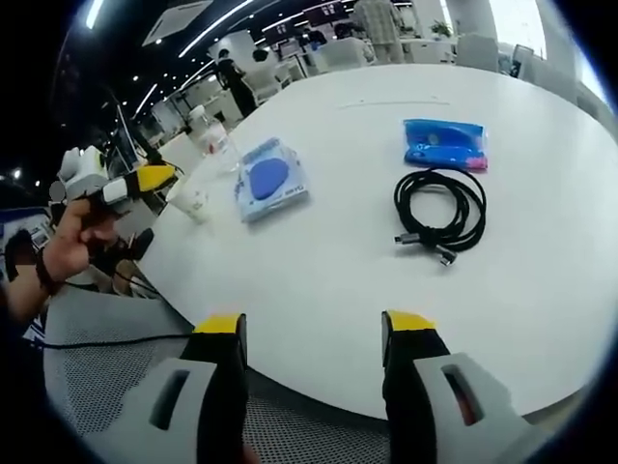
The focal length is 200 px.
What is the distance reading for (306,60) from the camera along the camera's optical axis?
110.77 inches

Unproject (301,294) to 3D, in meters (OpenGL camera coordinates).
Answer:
(-0.011, -0.067, -0.200)

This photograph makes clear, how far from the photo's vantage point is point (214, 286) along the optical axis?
246 millimetres

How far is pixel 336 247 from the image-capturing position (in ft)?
0.721

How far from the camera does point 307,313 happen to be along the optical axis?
185 mm

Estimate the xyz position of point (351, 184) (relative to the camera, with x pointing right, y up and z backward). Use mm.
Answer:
(53, 61, -273)

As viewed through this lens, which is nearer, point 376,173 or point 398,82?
point 376,173

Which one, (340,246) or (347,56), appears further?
(347,56)

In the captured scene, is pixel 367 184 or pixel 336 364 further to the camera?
pixel 367 184

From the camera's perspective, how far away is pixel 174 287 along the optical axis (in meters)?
0.274

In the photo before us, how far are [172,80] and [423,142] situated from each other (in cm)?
668.8

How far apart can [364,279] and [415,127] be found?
227mm

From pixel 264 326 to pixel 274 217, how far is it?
0.498ft

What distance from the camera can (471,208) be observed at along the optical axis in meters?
0.183

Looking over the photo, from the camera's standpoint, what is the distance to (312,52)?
2.749 m

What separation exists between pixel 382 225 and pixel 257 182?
0.760ft

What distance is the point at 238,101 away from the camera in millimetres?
2889
